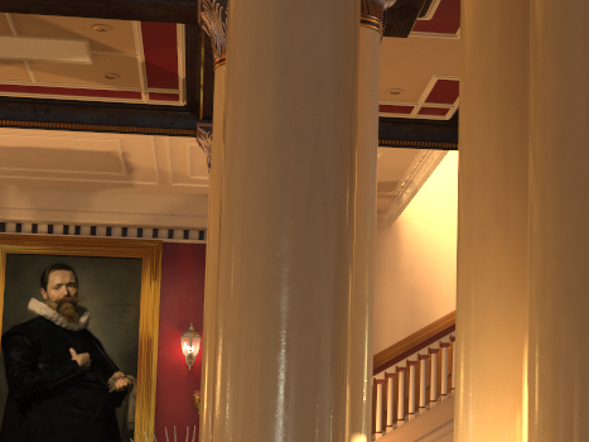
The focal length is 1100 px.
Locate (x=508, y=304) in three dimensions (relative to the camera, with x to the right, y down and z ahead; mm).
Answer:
(706, 274, 3561)

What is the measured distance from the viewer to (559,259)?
2.81 metres

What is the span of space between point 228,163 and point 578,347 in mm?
1002

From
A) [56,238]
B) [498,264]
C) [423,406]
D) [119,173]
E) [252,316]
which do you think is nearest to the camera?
[252,316]

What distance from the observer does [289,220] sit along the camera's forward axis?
270cm

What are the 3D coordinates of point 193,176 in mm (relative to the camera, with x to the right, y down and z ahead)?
(-1392, -590, 15418)

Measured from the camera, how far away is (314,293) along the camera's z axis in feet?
8.76

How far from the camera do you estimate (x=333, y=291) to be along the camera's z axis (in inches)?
107

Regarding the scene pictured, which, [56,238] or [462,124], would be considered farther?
[56,238]

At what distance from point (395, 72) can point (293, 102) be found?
861 cm

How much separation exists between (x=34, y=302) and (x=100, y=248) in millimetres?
1237

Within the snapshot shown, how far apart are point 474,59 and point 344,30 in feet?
3.52

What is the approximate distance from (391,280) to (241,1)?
47.0 ft

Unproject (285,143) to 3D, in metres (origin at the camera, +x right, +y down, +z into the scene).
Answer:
(-0.02, -0.19, 2.75)

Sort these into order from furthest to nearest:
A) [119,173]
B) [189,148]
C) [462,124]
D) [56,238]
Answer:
[56,238] → [119,173] → [189,148] → [462,124]

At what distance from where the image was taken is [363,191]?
775cm

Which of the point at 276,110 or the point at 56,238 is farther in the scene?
the point at 56,238

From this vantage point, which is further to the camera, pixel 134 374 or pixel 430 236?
pixel 430 236

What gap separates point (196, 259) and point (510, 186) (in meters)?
13.2

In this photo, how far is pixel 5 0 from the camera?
30.0 ft

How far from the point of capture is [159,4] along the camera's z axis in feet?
30.0

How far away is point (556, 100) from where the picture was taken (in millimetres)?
2913

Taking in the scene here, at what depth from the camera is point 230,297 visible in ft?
8.92
